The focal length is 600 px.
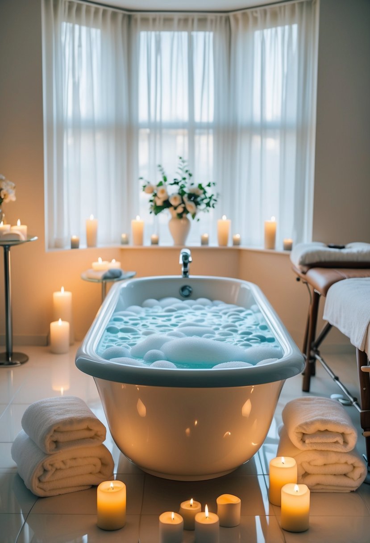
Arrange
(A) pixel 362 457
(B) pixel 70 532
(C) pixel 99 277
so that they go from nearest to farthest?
(B) pixel 70 532, (A) pixel 362 457, (C) pixel 99 277

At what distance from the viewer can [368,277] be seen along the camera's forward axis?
2998mm

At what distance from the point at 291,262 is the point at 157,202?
104 cm

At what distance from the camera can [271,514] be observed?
2057 mm

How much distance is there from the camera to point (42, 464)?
2133 millimetres

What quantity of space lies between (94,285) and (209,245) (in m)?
0.90

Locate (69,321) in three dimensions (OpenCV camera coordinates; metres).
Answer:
(-0.79, 0.34, 4.11)

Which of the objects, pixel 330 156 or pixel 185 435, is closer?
pixel 185 435

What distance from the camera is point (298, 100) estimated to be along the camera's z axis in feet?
13.6

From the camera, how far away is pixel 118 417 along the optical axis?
6.94 ft

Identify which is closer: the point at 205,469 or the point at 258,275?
the point at 205,469

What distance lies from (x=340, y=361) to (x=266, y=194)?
1.30 metres

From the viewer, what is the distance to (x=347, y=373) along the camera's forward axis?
3629mm

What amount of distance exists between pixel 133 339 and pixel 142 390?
0.83 meters

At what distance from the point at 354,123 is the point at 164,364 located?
2.44 meters

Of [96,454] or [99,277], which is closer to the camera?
[96,454]

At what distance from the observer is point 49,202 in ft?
13.7

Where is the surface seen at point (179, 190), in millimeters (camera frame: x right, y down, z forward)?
(-39, -583, 4320)

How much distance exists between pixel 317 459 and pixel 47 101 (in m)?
2.99

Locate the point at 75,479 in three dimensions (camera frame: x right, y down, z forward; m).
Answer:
(-0.40, 0.76, 2.18)

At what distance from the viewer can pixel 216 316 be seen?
338 cm

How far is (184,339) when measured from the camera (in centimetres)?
247

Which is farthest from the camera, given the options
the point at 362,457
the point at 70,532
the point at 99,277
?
the point at 99,277
